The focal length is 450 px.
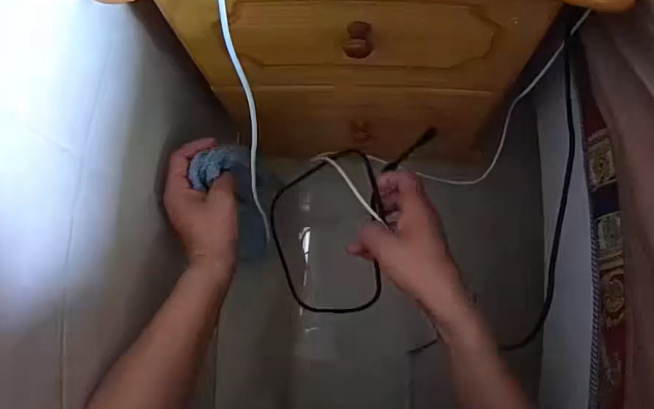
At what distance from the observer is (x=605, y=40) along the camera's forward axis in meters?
0.289

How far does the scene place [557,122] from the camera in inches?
19.75

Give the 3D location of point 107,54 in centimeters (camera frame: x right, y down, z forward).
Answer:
(-18.6, -12.3, 33.0)

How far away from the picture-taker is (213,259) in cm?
40.4

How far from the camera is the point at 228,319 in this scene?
0.672 metres

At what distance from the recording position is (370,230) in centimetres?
40.3

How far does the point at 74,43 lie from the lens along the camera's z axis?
0.284 m

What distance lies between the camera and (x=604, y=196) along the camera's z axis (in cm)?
32.7

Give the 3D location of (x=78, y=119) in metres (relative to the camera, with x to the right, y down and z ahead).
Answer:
(-0.192, -0.062, 0.302)

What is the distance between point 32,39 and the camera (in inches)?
9.69

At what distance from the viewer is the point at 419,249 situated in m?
0.374
